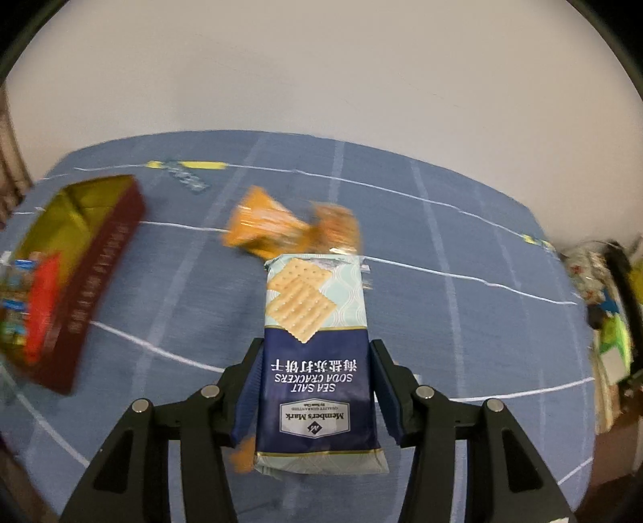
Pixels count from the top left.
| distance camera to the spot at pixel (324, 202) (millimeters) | 265 |
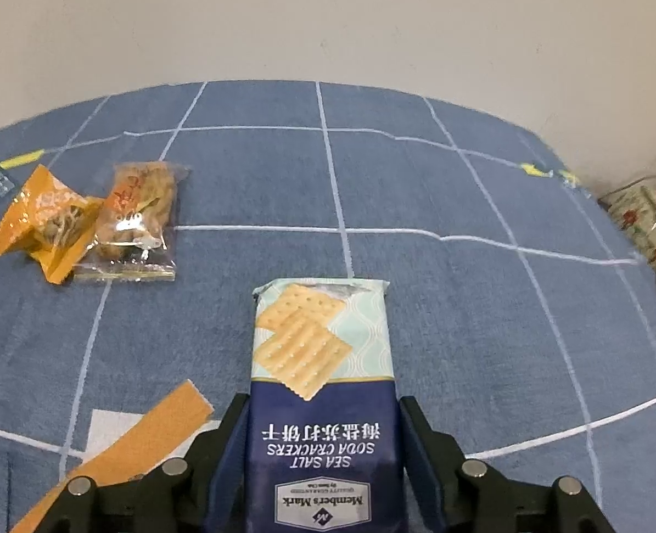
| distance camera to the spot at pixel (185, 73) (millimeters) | 318 |
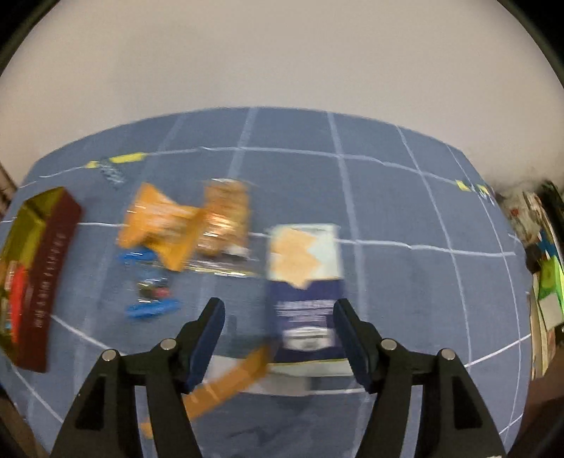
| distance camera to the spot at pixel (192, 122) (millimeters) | 287 |
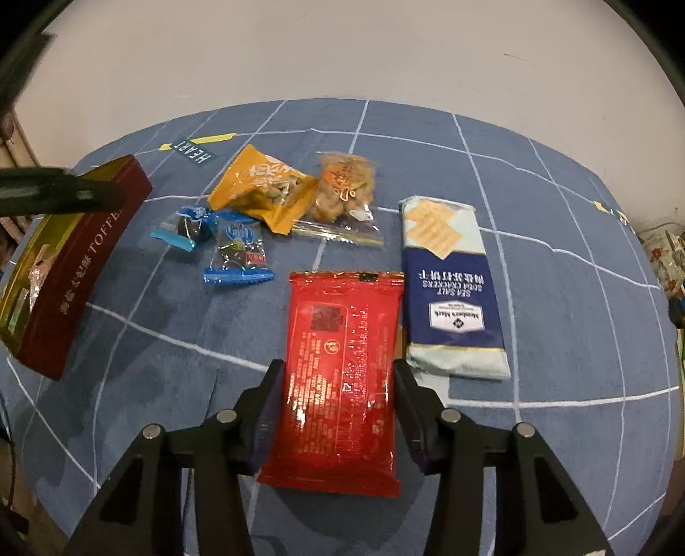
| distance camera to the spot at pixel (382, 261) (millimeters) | 158 |
